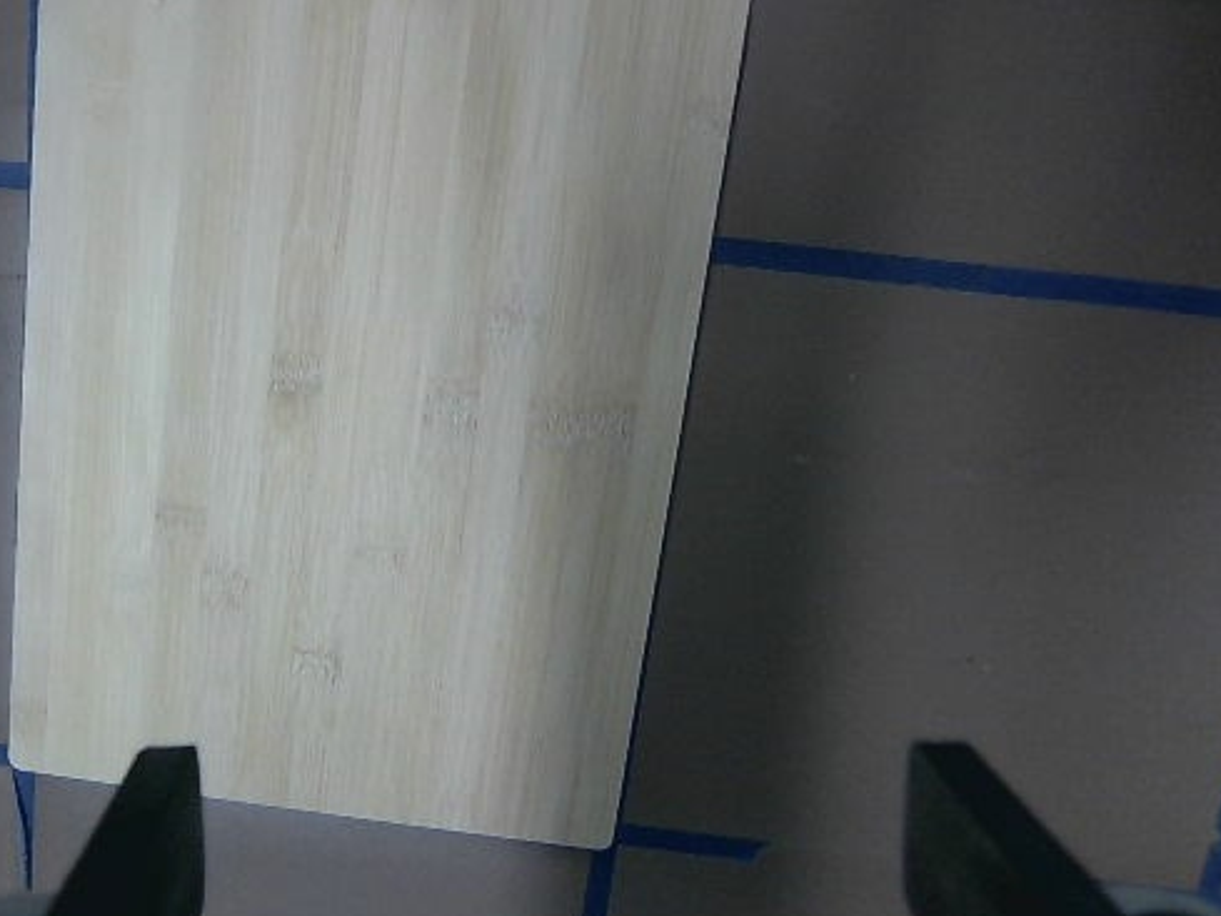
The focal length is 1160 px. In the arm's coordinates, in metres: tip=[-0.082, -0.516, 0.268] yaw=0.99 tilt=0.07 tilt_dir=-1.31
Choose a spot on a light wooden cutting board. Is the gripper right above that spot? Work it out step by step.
Light wooden cutting board: pixel (373, 203)
Spot straight below the gripper: (528, 394)
Gap right in the image ≈ -0.053 m
Gap up in the image ≈ 0.070 m
Image right, in the arm's axes = (cos(yaw), sin(yaw)) = (cos(0.99), sin(0.99)) = (0.549, 0.836)
Image up, in the arm's axes = (-sin(yaw), cos(yaw)) = (-0.836, 0.549)
Move = gap right × image right + gap up × image up = -0.053 × (0.549, 0.836) + 0.070 × (-0.836, 0.549) = (-0.088, -0.006) m
Target = tip + move = (-0.082, -0.516) + (-0.088, -0.006) = (-0.170, -0.522) m
Distance to move = √((-0.088)² + (-0.006)²) = 0.088 m
Lined up (within 0.02 m)? 0.088 ≥ 0.02, so no
